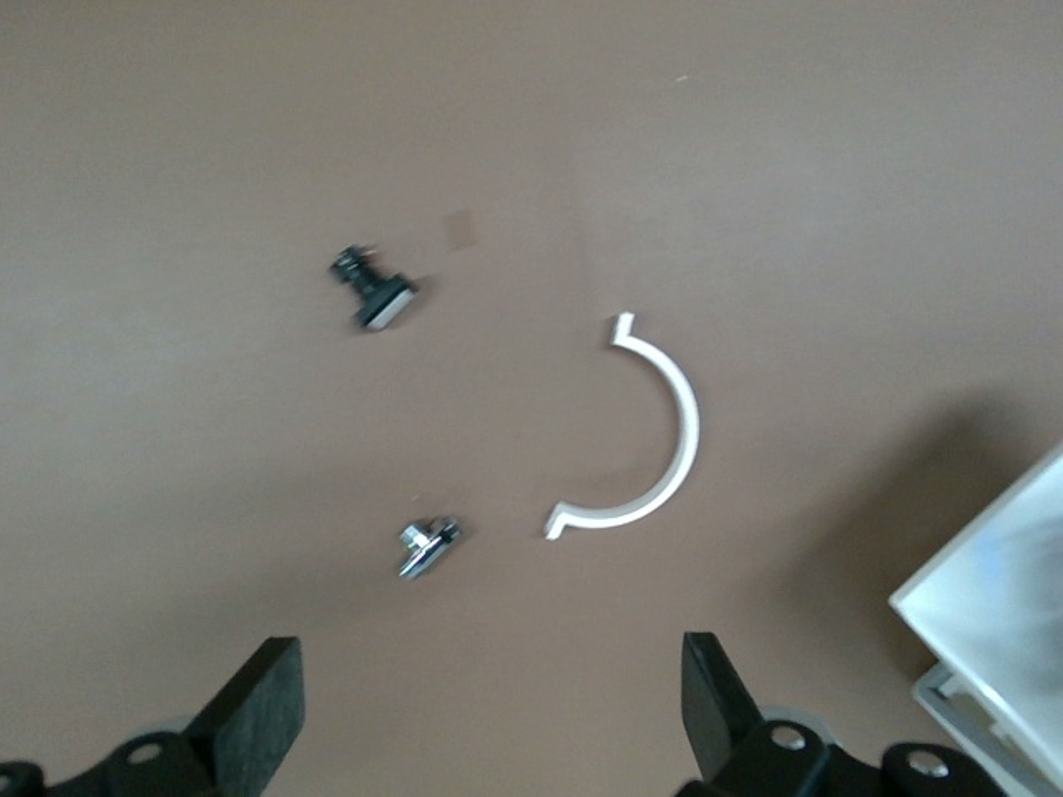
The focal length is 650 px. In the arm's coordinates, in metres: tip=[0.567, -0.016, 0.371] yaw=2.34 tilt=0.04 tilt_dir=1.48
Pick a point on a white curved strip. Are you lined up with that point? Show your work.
White curved strip: pixel (567, 513)
Going straight down, the gripper lands at: (512, 425)
Offset right in the picture ≈ 0.044 m
Offset up in the picture ≈ -0.074 m
Picture right, in the arm's axes = (cos(yaw), sin(yaw)) = (cos(2.34), sin(2.34)) = (-0.696, 0.718)
Picture up, in the arm's axes = (-sin(yaw), cos(yaw)) = (-0.718, -0.696)
Move = offset right · picture right + offset up · picture up = 0.044 · (-0.696, 0.718) + (-0.074) · (-0.718, -0.696) = (0.023, 0.083) m
Goal = tip + move = (0.567, -0.016) + (0.023, 0.083) = (0.590, 0.067) m
Length of the move = √(0.023² + 0.083²) = 0.086 m
Lined up (within 0.02 m)? 0.086 ≥ 0.02, so no
